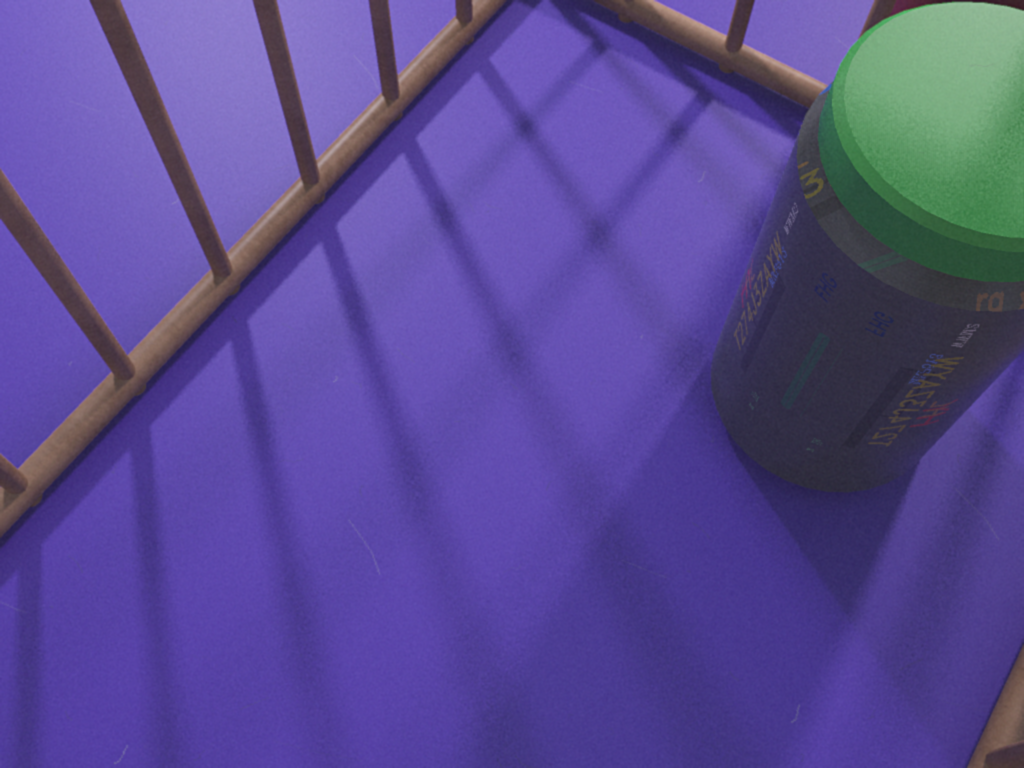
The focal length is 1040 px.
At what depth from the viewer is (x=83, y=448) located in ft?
1.059

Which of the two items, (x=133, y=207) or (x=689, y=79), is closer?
(x=133, y=207)

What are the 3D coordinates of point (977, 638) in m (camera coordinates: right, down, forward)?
(0.136, 0.074, 0.305)

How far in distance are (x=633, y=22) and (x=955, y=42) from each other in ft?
0.662

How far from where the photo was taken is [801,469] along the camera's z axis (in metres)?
0.310

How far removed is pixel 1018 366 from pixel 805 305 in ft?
0.445

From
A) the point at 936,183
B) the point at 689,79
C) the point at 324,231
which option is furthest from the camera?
the point at 689,79

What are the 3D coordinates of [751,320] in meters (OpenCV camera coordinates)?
(0.065, -0.017, 0.284)

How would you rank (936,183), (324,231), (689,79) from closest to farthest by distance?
(936,183), (324,231), (689,79)

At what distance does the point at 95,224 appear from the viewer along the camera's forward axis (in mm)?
366

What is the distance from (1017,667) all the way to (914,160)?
0.524ft

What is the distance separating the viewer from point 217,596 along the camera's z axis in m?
0.308

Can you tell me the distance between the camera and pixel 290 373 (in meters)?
0.341

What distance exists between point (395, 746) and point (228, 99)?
0.243 m

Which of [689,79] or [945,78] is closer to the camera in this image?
[945,78]

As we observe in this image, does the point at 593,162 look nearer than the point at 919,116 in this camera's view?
No

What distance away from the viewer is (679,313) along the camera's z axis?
1.158 feet

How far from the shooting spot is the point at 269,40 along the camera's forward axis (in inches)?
11.85

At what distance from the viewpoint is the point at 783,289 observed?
25.8cm

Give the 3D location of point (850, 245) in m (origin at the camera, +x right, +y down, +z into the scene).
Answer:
(0.073, -0.030, 0.227)

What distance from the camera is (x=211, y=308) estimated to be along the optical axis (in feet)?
1.126

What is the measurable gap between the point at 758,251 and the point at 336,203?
0.163 m

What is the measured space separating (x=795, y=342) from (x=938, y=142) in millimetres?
64
